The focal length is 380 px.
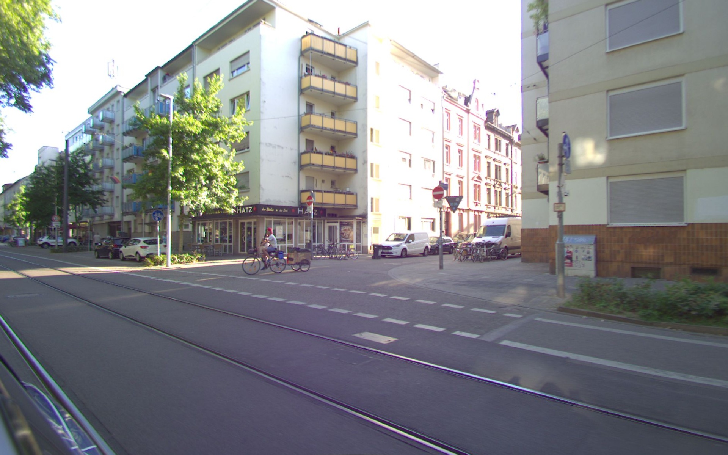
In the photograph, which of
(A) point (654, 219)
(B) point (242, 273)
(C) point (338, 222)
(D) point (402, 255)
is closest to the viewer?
(A) point (654, 219)

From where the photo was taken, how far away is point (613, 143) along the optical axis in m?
12.1

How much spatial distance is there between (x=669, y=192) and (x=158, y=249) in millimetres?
24614

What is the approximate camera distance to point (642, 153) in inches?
457

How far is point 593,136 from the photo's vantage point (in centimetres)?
1246

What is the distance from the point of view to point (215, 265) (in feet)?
64.4

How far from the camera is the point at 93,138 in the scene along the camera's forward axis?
168 feet

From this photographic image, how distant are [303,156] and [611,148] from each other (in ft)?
64.9

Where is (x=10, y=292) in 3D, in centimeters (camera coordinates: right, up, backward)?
(-926, -172, -1007)

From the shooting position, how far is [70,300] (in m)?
8.76

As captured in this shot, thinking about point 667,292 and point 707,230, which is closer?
point 667,292

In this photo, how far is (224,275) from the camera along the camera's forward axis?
45.5ft

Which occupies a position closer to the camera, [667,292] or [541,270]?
[667,292]

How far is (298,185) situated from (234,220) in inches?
204

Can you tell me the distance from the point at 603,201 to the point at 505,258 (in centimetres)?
955

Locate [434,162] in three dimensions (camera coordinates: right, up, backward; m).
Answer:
(7.39, 6.00, -36.75)

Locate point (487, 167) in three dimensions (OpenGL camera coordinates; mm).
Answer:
(15905, 7015, -46703)

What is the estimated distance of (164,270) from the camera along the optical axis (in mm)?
17201

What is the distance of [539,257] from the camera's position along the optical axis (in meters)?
19.2

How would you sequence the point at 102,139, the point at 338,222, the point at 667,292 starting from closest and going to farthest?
the point at 667,292, the point at 338,222, the point at 102,139

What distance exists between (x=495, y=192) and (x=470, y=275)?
3818 centimetres

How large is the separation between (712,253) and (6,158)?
7661cm

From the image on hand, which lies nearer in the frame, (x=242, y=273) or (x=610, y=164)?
(x=610, y=164)
